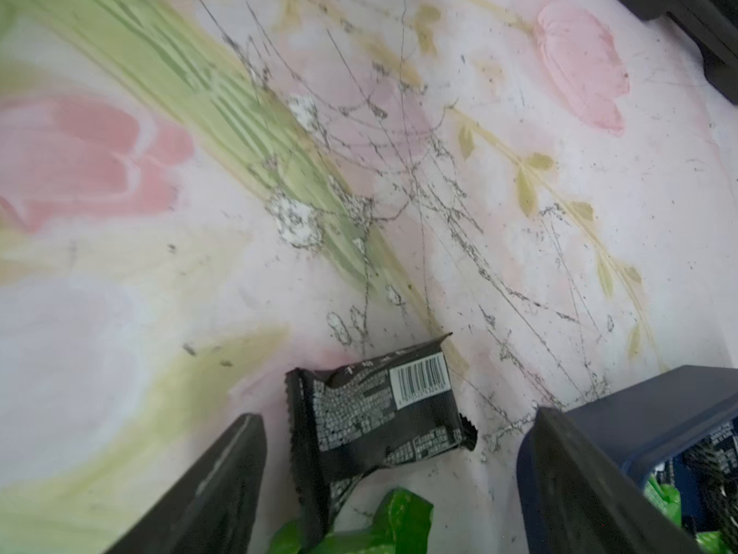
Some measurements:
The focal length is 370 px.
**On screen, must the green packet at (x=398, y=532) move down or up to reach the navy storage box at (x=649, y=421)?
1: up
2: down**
1: up

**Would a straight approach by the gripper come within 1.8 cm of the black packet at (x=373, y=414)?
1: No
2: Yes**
1: No

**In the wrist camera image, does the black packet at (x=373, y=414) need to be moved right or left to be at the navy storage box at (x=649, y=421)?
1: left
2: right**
2: right

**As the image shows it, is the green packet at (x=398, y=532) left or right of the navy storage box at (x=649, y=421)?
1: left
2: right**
1: left

